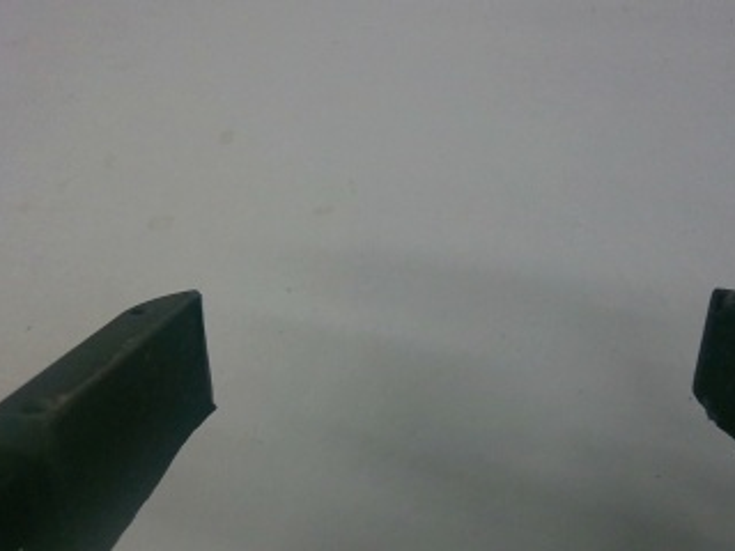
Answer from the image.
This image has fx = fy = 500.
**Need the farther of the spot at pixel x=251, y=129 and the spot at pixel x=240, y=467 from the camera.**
the spot at pixel x=251, y=129

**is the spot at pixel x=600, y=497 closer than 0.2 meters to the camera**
yep

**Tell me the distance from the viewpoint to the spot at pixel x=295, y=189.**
approximately 0.183 meters

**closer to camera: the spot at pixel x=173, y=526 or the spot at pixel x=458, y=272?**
the spot at pixel x=173, y=526

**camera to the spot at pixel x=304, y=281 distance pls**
approximately 0.161 meters

